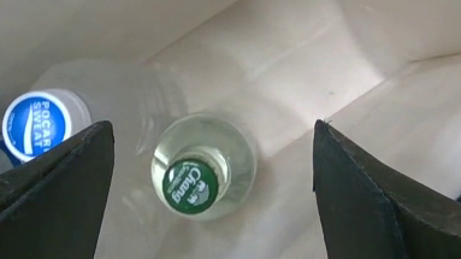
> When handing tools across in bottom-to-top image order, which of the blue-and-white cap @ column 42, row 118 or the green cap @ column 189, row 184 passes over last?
the blue-and-white cap
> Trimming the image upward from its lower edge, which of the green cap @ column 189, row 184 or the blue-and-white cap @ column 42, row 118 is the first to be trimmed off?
the green cap
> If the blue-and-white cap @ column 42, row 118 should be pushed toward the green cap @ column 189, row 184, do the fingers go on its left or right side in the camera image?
left
